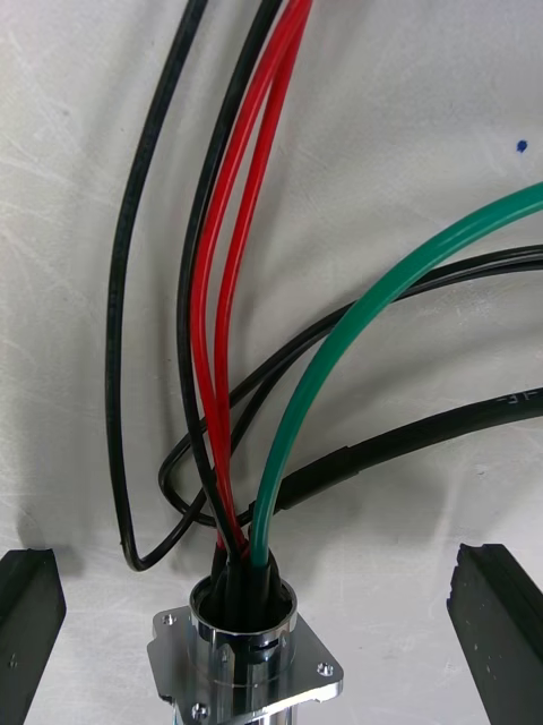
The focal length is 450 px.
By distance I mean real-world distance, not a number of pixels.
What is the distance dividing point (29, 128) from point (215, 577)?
85 mm

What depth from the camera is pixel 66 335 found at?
0.244 ft

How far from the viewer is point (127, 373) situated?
3.07 inches

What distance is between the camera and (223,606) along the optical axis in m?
0.085

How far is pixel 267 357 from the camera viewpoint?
0.078 meters

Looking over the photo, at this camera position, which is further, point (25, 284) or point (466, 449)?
point (466, 449)

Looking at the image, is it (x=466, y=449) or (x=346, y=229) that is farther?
(x=466, y=449)

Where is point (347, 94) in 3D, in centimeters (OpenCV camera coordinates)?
(1.1, -3.8, 6.3)

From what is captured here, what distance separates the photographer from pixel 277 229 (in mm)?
69

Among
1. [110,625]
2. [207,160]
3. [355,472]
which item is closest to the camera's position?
[207,160]

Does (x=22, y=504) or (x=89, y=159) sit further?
(x=22, y=504)

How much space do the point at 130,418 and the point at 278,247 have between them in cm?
4.1

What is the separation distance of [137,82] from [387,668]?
14.7cm

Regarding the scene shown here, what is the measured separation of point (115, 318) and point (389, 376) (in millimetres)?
49

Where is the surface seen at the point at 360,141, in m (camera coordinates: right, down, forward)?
(0.014, -0.032, 0.065)

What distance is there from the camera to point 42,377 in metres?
0.077

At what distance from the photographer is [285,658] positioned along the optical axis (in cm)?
8.4

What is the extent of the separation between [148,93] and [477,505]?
10.2 cm

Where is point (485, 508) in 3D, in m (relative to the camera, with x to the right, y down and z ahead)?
(0.049, 0.033, 0.099)

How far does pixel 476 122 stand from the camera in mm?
65

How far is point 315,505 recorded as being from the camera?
0.313 ft

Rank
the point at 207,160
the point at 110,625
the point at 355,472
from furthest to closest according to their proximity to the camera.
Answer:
the point at 110,625, the point at 355,472, the point at 207,160

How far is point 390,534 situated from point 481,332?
51mm
